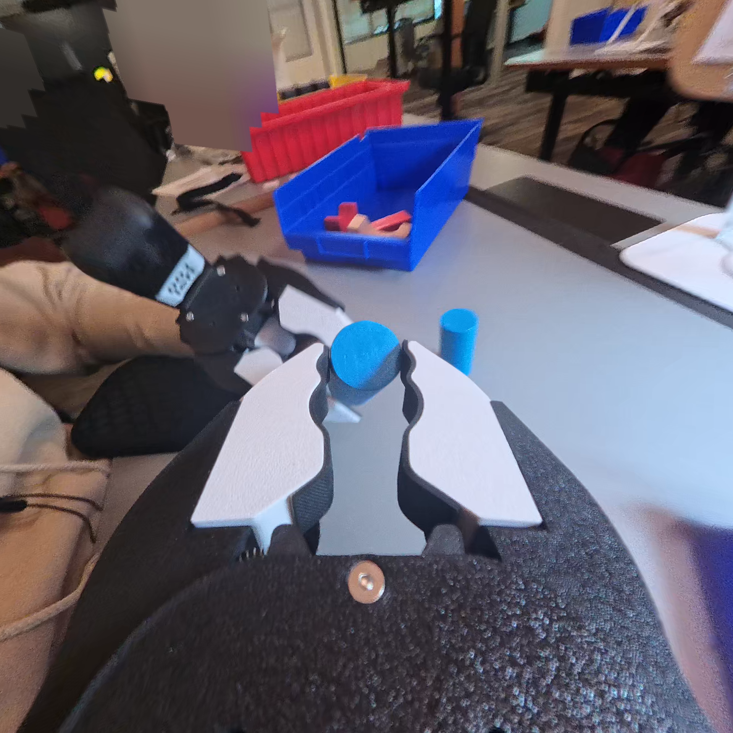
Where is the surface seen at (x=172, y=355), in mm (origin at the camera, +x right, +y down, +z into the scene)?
(-224, -13, 355)

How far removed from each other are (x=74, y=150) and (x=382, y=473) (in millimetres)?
1291

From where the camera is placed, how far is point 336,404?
7.78 inches

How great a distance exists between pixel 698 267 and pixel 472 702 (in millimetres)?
465

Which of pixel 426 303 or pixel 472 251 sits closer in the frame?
pixel 426 303

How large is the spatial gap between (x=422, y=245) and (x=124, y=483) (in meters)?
0.42

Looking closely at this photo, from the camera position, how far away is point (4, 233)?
113.92 inches

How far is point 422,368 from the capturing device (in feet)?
0.36

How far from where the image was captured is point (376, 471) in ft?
0.80

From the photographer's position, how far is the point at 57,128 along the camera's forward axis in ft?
2.87

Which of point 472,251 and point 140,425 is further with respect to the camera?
point 472,251

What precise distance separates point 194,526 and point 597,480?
0.25 m

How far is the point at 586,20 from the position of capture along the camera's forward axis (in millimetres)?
1597

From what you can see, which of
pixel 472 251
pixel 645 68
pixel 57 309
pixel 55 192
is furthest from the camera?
pixel 645 68

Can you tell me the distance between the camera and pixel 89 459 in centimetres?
30.0

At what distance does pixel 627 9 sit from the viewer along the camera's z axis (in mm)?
1470

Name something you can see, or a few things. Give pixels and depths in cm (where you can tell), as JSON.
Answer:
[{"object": "blue cylinder", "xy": [363, 367], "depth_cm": 12.2}, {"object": "blue bin", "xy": [444, 190]}, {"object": "red bin", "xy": [329, 126], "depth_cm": 69.7}]

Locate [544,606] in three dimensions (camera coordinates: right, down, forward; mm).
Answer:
(27, 36, 47)
